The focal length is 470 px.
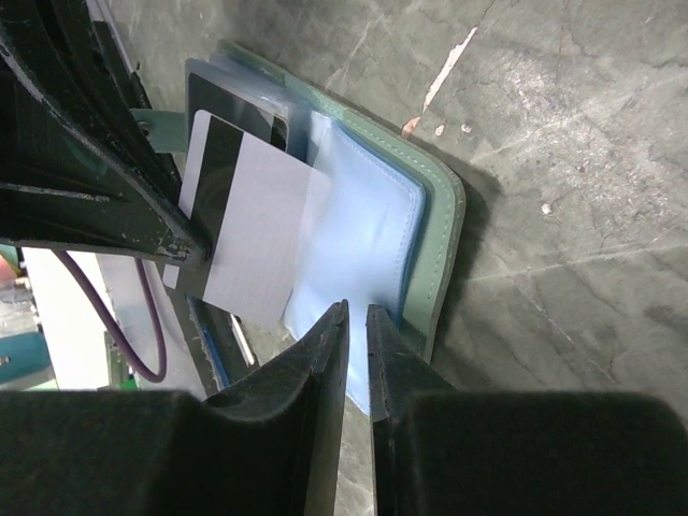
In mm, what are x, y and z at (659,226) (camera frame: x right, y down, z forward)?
(58, -6, 81)

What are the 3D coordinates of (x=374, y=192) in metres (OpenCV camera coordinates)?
(0.009, -0.019, 0.137)

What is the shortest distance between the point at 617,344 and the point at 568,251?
22 mm

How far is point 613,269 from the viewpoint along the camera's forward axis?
8.9 cm

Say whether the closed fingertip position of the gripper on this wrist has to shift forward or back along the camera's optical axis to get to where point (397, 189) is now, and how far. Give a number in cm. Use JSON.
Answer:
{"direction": "back", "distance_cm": 2.1}

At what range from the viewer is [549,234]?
100 millimetres

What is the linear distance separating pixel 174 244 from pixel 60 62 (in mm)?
72

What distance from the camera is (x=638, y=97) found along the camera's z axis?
7.9 centimetres

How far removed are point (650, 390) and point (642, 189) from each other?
40 mm

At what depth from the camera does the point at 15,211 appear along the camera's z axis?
18.0cm

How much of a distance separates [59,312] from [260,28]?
103.63 inches

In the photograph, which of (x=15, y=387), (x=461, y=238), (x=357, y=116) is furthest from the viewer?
(x=15, y=387)

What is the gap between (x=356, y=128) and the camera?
5.64 inches

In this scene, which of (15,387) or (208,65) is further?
(15,387)

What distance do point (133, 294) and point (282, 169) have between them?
456mm

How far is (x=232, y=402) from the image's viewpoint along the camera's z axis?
0.244 ft

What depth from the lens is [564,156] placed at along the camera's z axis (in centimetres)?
9.3

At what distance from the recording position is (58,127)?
165 mm

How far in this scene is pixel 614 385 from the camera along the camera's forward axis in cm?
9.4

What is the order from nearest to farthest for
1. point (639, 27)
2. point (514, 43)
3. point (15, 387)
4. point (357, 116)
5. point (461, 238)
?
point (639, 27) < point (514, 43) < point (461, 238) < point (357, 116) < point (15, 387)

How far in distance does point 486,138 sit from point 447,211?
0.020 meters

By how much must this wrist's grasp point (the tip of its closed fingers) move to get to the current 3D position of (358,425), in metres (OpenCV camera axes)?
(0.002, 0.050, 0.041)

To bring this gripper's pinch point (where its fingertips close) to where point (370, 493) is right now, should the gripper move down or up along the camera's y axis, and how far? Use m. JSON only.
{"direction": "down", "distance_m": 0.081}

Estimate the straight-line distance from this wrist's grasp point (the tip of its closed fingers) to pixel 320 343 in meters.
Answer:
0.043

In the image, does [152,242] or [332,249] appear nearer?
[332,249]

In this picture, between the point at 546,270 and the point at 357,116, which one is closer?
the point at 546,270

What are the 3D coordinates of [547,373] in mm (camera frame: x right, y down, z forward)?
(49, 27, 108)
